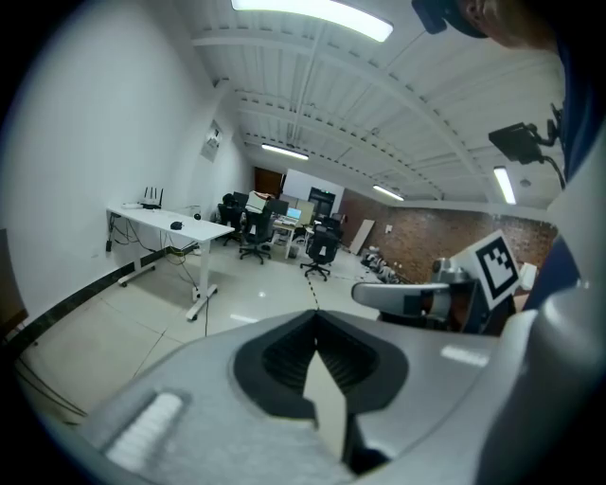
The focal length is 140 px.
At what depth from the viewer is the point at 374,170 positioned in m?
3.616

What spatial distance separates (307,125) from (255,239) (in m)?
2.265

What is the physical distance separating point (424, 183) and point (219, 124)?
4539 mm

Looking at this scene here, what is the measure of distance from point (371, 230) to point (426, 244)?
2.685 m

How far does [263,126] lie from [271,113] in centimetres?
93.5

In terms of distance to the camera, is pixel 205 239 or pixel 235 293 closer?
pixel 205 239

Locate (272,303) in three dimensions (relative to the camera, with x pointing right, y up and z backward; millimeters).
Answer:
(-434, -728, -1549)

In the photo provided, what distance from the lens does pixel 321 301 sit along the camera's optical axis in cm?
187.1

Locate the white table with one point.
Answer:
(170, 219)

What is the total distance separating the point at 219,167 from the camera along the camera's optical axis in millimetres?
2245

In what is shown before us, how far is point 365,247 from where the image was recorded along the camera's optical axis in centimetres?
621.6

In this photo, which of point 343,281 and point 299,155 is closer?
point 343,281

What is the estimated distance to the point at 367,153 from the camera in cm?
255.5

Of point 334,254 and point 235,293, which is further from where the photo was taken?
point 334,254

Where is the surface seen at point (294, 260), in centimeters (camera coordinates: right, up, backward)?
(-32.8, -44.6, -313.2)

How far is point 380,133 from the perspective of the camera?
2.033m

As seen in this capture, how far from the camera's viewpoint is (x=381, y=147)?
96.23 inches

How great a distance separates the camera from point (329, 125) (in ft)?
7.377
